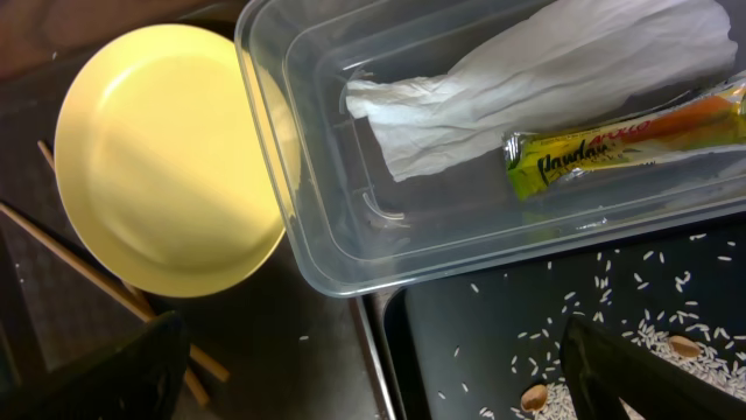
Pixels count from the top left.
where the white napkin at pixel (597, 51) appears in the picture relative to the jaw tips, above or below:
above
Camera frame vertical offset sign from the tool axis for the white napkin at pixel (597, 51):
up
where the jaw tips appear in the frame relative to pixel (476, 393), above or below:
above
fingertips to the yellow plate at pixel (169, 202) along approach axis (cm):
19
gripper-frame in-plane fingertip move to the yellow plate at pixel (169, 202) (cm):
left: 15 and down: 4
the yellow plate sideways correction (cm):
left: 15
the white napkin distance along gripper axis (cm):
16
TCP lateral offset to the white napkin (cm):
right: 13
